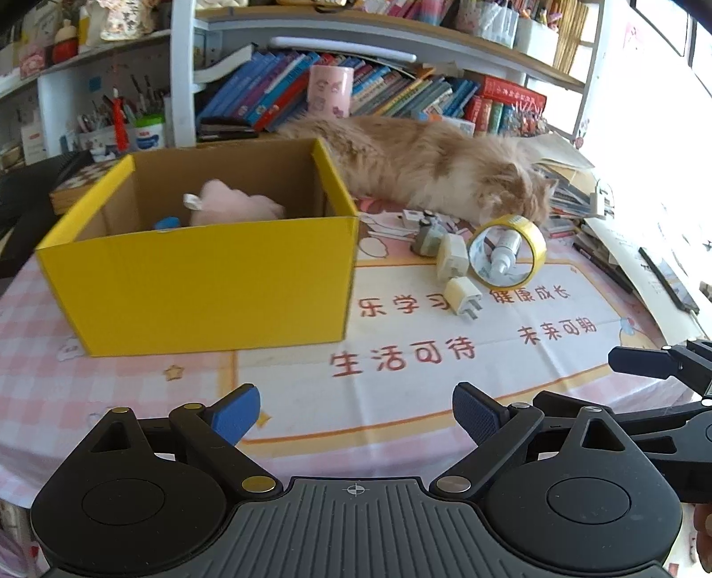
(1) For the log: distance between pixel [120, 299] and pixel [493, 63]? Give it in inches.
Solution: 42 inches.
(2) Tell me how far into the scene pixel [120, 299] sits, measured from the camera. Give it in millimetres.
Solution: 193 millimetres.
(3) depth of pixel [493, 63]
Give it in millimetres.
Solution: 732 millimetres.
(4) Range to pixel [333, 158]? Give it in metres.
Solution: 0.46 metres.
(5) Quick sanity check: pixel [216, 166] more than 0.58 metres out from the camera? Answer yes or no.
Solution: No.
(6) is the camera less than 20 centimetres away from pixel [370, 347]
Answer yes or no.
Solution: No.
